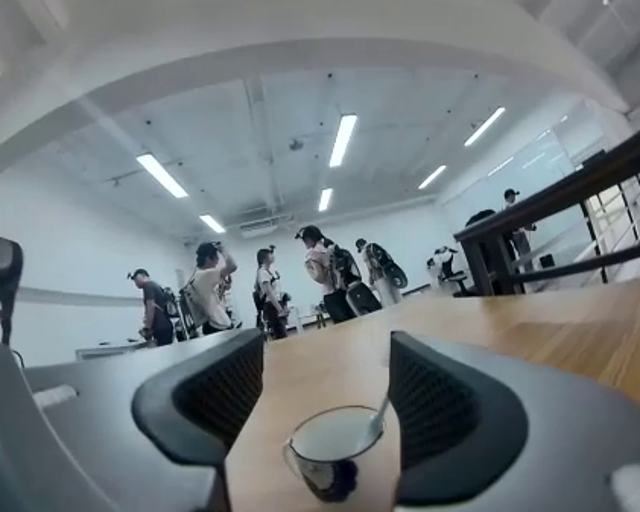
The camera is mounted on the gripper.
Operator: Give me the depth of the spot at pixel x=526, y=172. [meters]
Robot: 2.99
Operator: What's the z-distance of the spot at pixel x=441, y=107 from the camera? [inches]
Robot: 130
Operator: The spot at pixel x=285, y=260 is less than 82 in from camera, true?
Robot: No.
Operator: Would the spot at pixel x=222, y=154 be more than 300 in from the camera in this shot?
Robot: No.
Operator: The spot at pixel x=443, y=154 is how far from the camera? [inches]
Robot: 185
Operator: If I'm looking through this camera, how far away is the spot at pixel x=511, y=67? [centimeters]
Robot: 110
